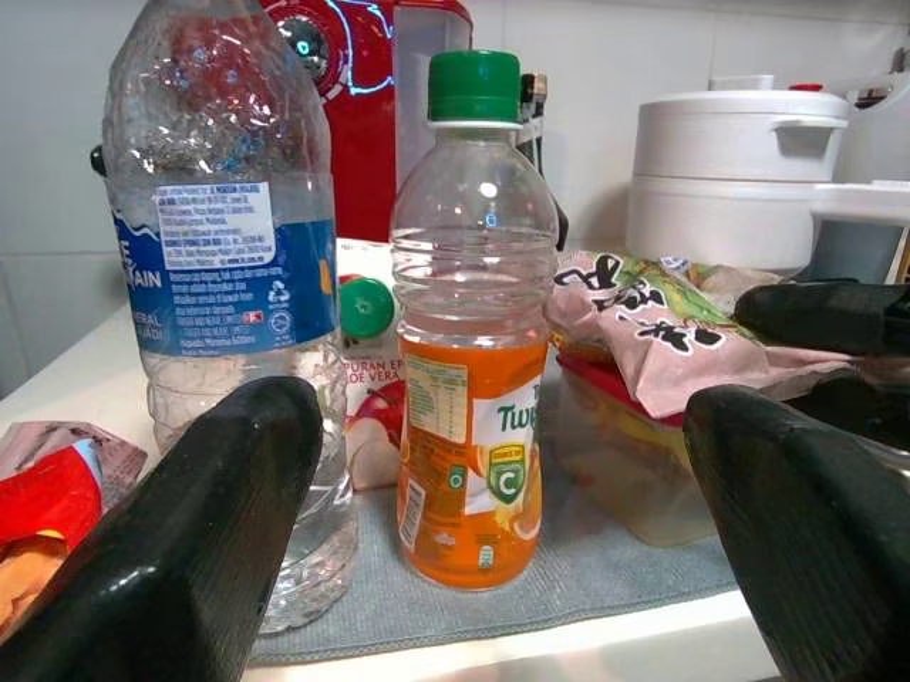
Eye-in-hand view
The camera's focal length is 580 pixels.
The true width of the orange juice bottle at (475, 213) is 0.047 m.
Judging from the image, the orange juice bottle at (475, 213) is about 0.182 m long.
The camera is separated from the orange juice bottle at (475, 213) by 0.177 m.
